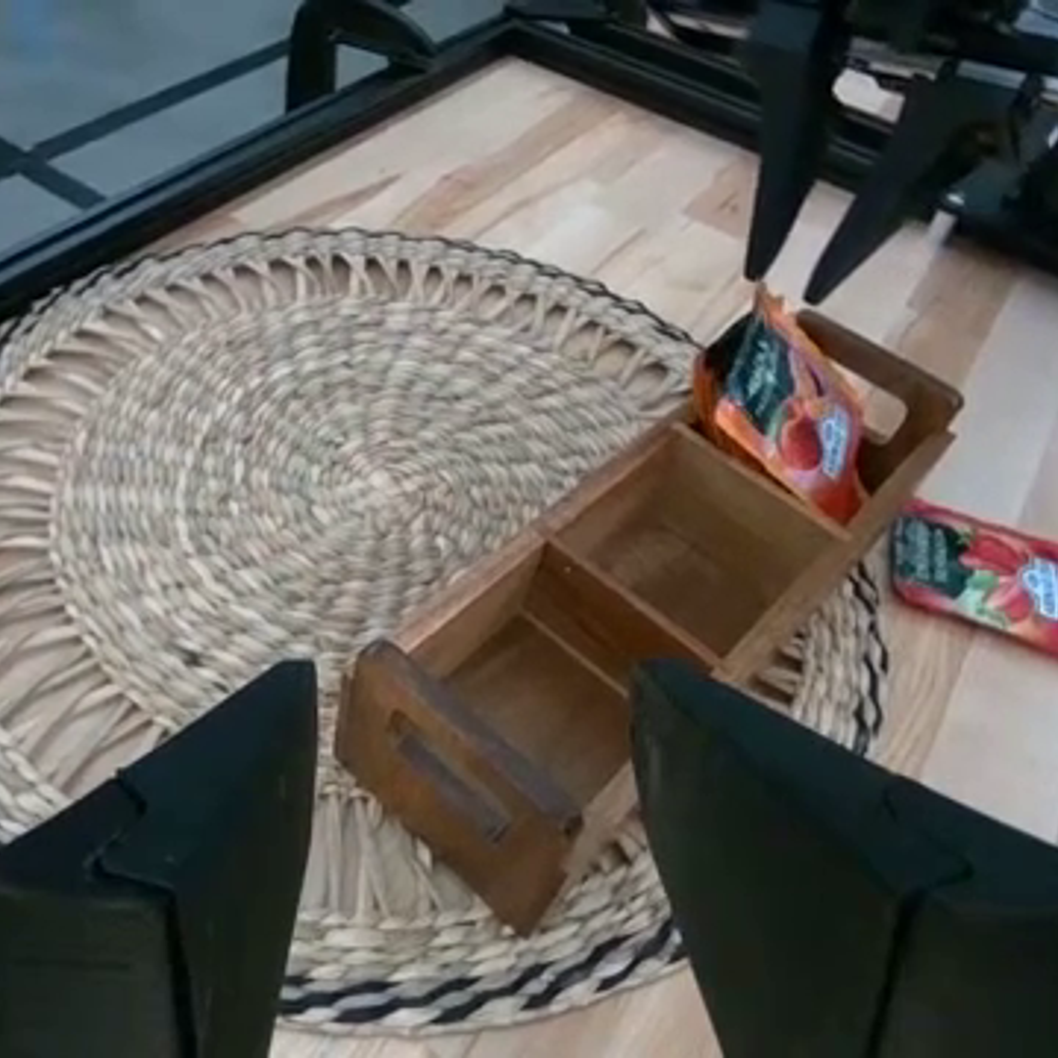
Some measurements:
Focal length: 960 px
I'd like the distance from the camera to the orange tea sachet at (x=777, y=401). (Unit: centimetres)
Roughly 33.7 cm.
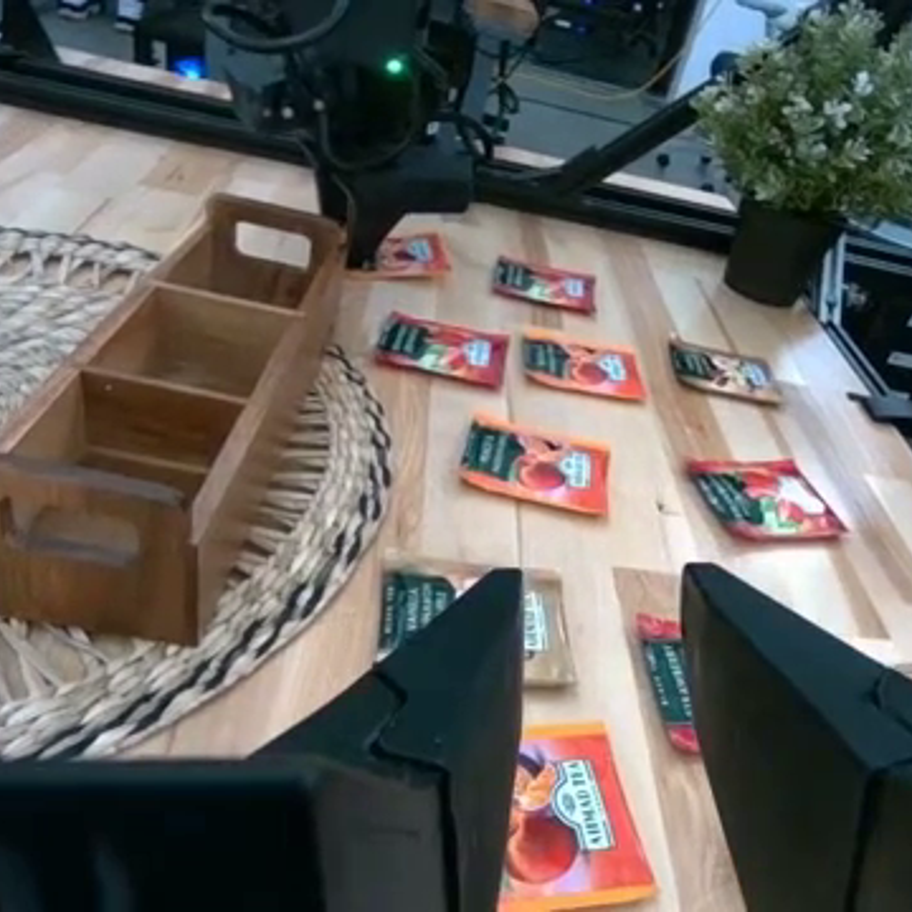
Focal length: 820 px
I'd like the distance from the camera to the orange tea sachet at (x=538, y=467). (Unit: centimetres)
Roughly 41.9 cm.
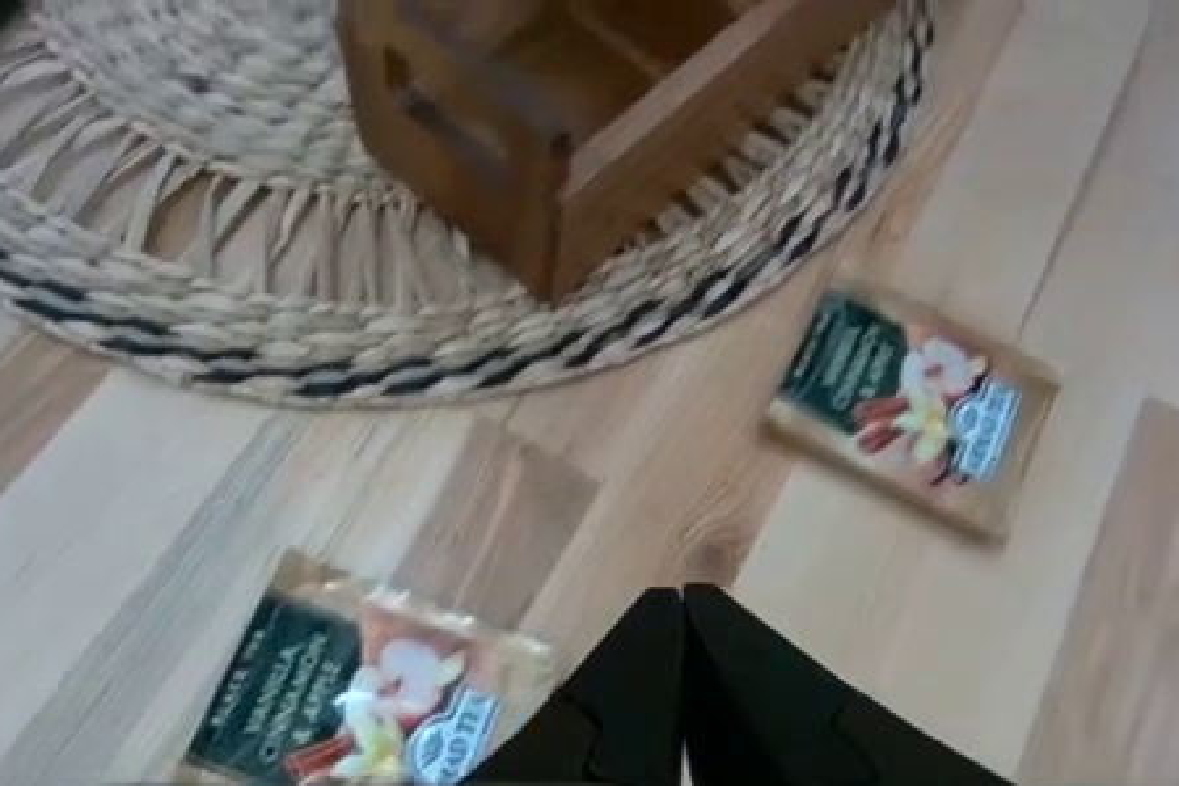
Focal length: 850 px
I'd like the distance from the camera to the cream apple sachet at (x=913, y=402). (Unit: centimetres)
Roughly 24.7 cm.
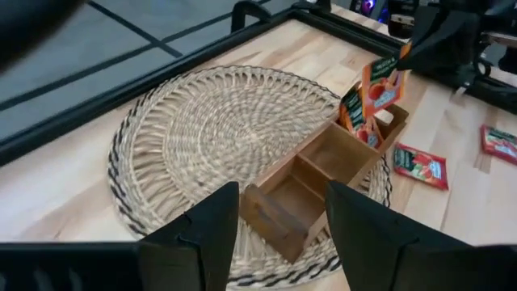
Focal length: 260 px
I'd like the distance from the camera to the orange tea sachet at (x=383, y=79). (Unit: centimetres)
Roughly 30.5 cm.
